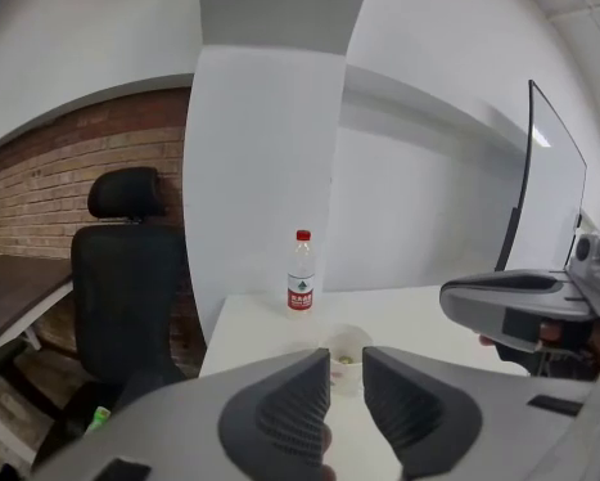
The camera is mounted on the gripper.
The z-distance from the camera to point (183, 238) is 59.4 centimetres.
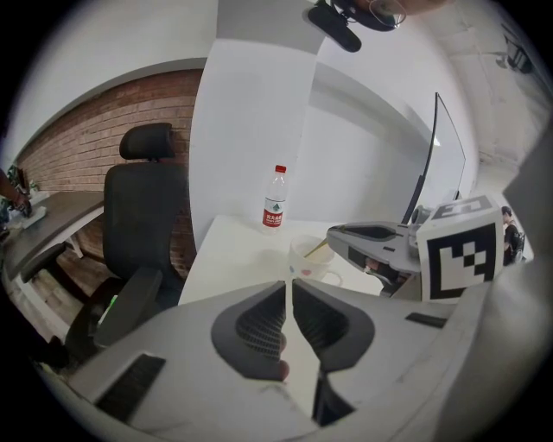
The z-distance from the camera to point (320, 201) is 69.7 centimetres.
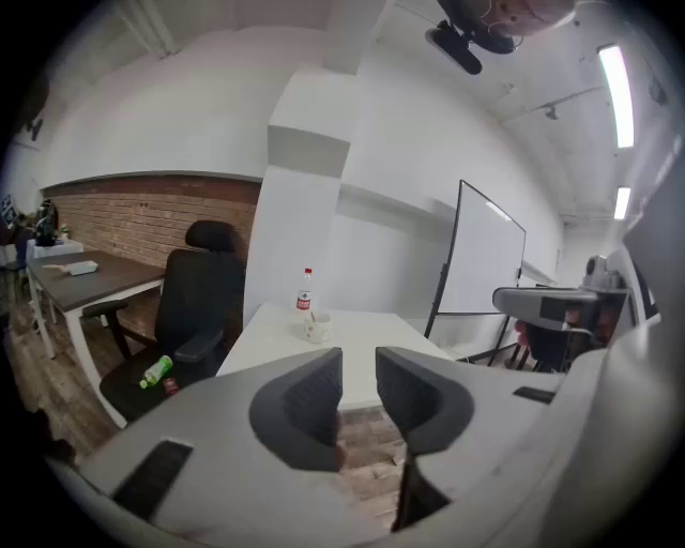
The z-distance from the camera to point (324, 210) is 72.3 centimetres.
